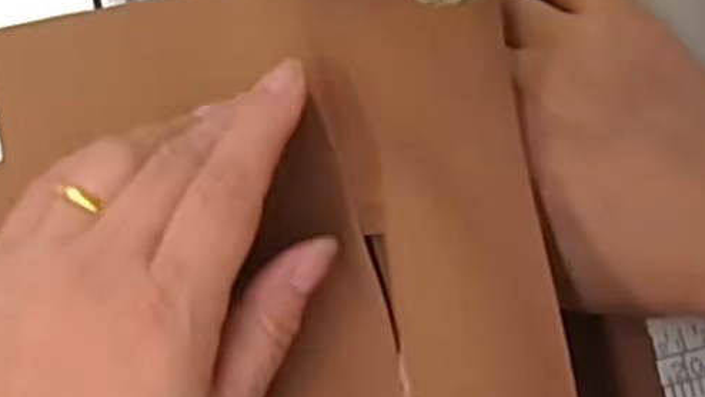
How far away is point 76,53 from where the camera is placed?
321 mm

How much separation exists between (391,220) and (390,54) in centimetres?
5.1

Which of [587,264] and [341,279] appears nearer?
[587,264]

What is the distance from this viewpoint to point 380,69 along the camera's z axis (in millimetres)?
280

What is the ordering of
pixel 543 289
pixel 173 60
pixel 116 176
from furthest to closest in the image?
pixel 173 60 > pixel 116 176 > pixel 543 289

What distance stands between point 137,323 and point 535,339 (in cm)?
10.5

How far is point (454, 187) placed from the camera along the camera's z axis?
0.866ft

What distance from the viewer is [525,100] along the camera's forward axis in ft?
0.819

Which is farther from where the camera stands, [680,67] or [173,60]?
[173,60]

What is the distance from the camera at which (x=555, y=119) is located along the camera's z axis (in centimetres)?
25.1

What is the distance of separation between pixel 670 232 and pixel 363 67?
0.346 ft

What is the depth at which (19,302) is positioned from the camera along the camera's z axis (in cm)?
25.9

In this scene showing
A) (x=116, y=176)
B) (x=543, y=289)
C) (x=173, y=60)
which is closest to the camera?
(x=543, y=289)

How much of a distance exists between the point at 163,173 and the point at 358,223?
2.53 inches

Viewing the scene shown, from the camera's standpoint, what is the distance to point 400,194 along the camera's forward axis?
0.281 metres

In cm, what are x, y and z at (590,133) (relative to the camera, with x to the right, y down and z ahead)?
(6.7, -1.8, 25.1)

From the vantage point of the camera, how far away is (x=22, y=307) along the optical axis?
25.8cm

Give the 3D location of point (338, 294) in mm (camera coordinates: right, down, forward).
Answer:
(-4, 31, 299)

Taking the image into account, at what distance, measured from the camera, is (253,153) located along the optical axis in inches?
10.32

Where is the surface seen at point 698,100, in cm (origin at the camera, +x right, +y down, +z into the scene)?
(9.8, -2.8, 24.8)

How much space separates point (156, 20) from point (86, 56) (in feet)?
0.086

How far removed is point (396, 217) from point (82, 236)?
3.52 inches

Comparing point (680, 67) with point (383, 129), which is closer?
point (680, 67)
